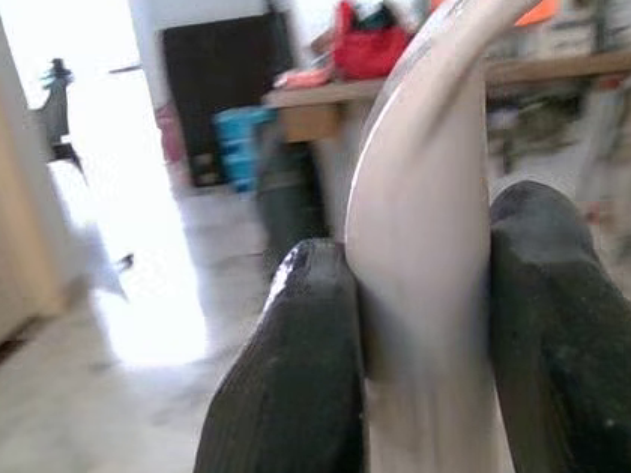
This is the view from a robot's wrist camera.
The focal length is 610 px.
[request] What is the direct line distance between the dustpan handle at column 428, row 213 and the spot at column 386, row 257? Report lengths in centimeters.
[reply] about 0.8 centimetres
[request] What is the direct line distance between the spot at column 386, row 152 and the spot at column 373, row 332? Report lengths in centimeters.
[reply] about 2.6 centimetres
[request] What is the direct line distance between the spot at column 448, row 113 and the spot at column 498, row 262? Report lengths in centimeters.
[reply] about 2.1 centimetres
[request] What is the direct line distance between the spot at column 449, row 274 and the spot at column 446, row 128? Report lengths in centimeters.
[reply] about 2.0 centimetres
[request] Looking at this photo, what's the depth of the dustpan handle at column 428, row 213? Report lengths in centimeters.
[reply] about 7.7 centimetres
